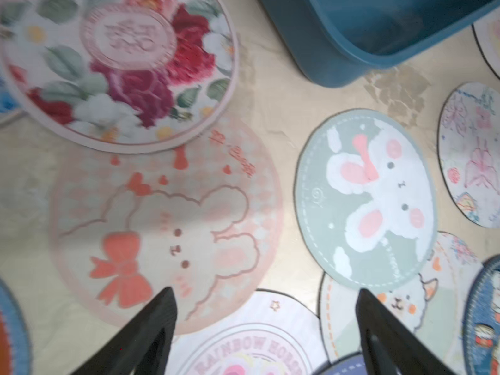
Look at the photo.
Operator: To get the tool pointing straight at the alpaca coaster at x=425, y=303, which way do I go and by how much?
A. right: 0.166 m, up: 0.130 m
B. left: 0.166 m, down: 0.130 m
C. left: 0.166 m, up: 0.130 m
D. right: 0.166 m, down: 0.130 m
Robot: D
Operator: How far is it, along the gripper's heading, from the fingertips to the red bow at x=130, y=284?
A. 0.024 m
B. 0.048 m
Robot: B
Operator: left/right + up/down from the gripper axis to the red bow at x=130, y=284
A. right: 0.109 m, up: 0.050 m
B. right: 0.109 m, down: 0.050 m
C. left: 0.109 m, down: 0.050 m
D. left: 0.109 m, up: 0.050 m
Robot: C
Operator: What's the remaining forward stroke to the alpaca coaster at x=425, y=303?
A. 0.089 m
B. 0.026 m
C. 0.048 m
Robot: A
